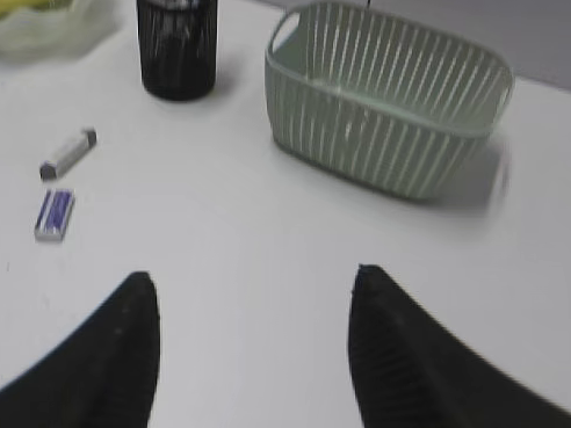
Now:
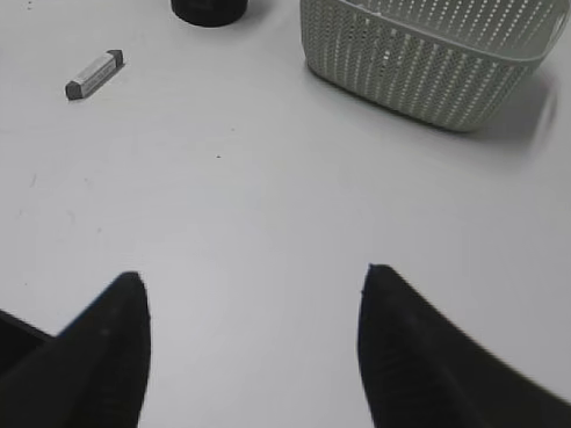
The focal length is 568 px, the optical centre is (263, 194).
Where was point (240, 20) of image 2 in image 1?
[209, 94]
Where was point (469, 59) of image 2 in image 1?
[424, 133]
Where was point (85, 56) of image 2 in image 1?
[58, 133]
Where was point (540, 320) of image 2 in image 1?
hidden
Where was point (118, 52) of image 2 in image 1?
[92, 132]
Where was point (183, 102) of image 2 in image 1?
[155, 176]
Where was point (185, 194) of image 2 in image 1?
[158, 268]
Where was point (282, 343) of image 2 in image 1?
[258, 418]
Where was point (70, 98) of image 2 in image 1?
[44, 179]
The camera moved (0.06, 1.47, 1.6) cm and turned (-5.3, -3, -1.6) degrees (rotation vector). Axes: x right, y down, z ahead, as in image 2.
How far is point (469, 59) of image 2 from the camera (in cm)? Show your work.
Same point in image 1: (424, 133)
Lens distortion: small
With the camera's turn undone = (424, 133) rotated by (5.3, 3, 1.6) degrees = (462, 83)
Disparity in y = 83 - 59 = 24 px
Pixels from centre = 83 - 194 = -111 px
Depth = (focal length * move down - pixels from centre * move ahead) / disparity = (568 * 1.47 - (-111) * 1.6) / 24 = (834.96 - (-177.6)) / 24 = 1012.56 / 24 = 42.2 cm
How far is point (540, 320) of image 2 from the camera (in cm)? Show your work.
Same point in image 1: hidden, so can't triangulate
Estimated depth ~ 37.9 cm
